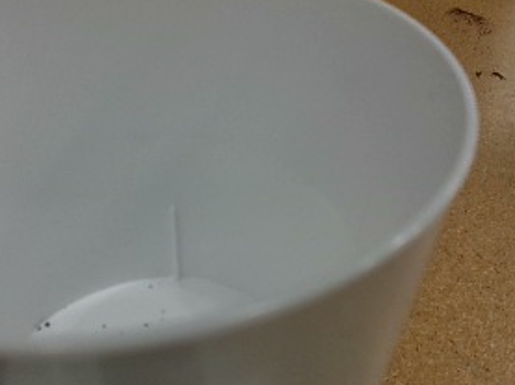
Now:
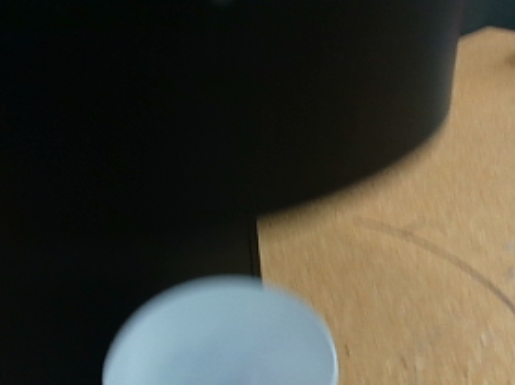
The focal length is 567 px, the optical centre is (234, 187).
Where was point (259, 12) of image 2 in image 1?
out of view
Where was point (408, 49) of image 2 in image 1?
out of view
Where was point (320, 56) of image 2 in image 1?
out of view
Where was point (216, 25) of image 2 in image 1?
out of view
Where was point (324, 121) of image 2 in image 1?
out of view
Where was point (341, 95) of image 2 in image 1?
out of view
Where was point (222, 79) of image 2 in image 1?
out of view
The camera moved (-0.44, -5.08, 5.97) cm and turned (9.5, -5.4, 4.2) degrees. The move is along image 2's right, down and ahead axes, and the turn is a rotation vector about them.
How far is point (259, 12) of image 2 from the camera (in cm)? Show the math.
In image 1: out of view, so can't triangulate
Estimated depth: about 7.3 cm
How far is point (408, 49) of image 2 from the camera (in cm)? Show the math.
In image 1: out of view, so can't triangulate
Estimated depth: about 8.7 cm
